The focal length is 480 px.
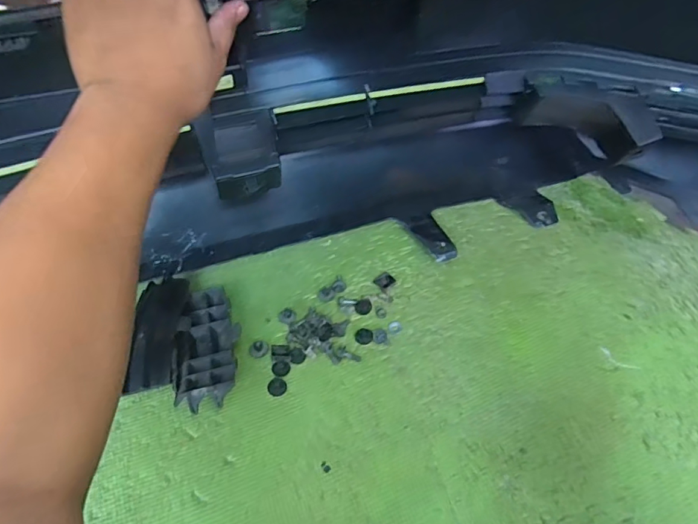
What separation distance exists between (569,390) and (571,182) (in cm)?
34.9

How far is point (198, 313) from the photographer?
1.740ft

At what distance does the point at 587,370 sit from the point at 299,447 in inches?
11.95

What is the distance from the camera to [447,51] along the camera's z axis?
1.795ft

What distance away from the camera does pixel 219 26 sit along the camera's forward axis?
0.374 m

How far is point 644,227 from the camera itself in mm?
631

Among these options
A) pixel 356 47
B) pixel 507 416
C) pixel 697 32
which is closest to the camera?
pixel 507 416

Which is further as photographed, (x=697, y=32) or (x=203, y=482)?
(x=697, y=32)

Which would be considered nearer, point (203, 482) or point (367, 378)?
point (203, 482)

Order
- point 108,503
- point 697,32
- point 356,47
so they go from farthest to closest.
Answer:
point 697,32 > point 356,47 > point 108,503

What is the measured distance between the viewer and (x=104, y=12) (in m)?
0.320

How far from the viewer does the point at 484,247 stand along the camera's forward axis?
60.8 centimetres

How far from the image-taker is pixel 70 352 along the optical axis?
0.212 metres

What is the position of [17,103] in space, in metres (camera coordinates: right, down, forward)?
(-0.322, -0.154, 0.468)

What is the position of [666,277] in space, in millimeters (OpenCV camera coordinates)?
(375, 19, 568)

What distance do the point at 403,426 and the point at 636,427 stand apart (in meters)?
0.224

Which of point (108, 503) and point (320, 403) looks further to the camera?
point (320, 403)

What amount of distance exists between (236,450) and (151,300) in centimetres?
19.4

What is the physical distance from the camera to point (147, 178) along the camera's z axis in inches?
11.67

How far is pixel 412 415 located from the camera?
1.557 feet

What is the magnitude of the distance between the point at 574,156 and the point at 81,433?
72.3cm

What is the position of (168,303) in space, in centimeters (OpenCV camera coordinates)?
(-20.0, 4.6, 53.1)

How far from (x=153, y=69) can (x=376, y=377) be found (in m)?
0.346
